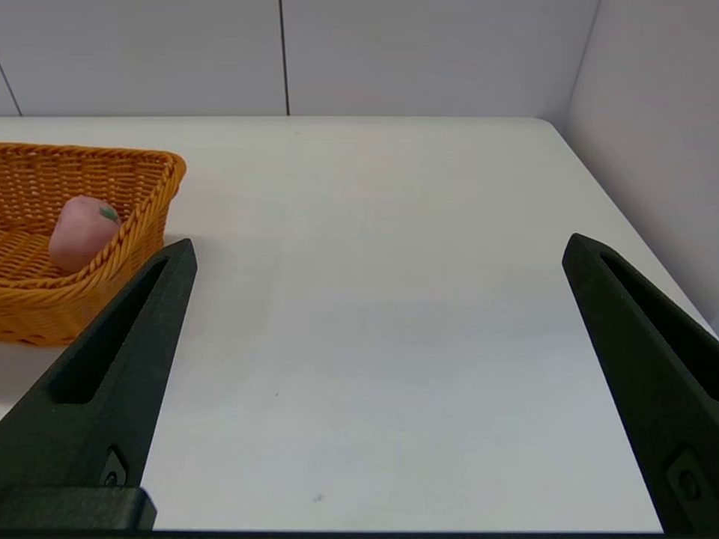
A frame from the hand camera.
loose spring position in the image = Loose spring not visible.
the point at x=653, y=263 depth (centimetres) = 45.8
peach position in the image = x=82, y=231
